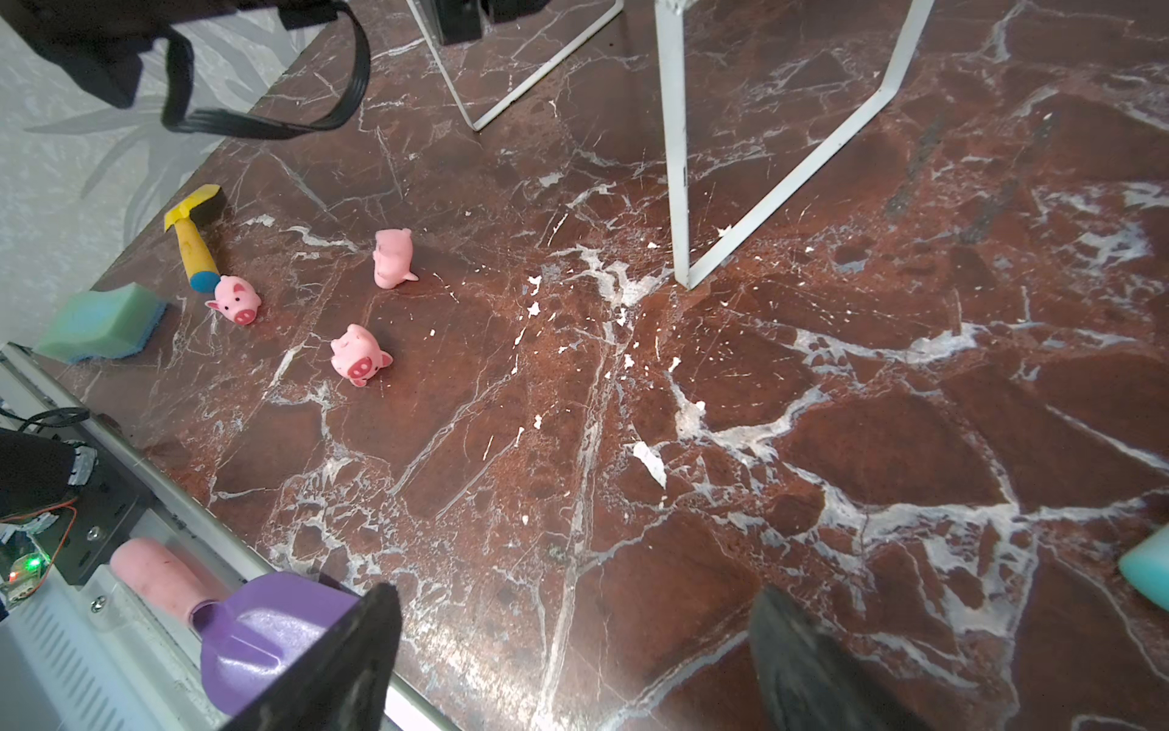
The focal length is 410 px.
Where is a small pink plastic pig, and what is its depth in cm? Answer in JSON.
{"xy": [359, 359], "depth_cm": 28.9}
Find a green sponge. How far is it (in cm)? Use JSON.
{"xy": [103, 326], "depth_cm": 39.9}
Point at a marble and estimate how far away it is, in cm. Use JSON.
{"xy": [895, 402], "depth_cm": 21.0}
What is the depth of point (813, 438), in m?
0.214
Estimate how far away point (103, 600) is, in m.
0.292
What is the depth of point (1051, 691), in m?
0.156
